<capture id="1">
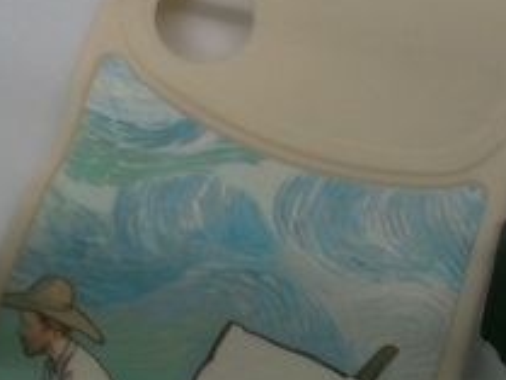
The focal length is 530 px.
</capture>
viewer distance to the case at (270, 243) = 8.8 centimeters
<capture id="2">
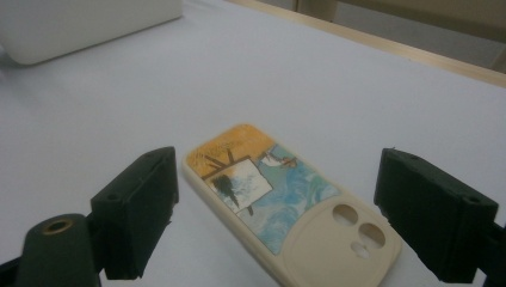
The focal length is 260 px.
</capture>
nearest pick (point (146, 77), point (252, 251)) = point (252, 251)
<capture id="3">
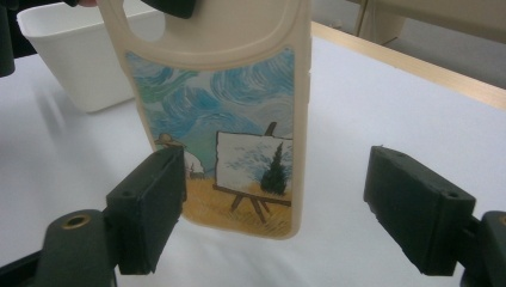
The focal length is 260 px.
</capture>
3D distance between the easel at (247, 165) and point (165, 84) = 5.4 centimeters
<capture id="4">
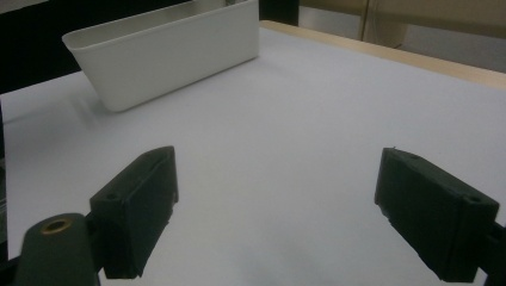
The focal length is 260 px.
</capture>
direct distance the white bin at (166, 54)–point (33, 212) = 23.4 centimeters
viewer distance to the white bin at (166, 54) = 35.2 centimeters
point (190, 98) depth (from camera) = 37.2 centimeters
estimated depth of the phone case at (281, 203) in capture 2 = 19.3 centimeters
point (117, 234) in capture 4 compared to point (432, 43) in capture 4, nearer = point (117, 234) in capture 4
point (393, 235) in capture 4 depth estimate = 19.0 centimeters
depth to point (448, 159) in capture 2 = 23.5 centimeters
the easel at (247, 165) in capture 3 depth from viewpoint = 13.0 centimeters
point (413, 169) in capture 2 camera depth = 8.1 centimeters
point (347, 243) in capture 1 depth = 9.0 centimeters
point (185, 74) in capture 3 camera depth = 10.9 centimeters
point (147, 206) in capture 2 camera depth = 7.4 centimeters
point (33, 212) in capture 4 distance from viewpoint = 23.9 centimeters
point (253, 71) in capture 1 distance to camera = 9.4 centimeters
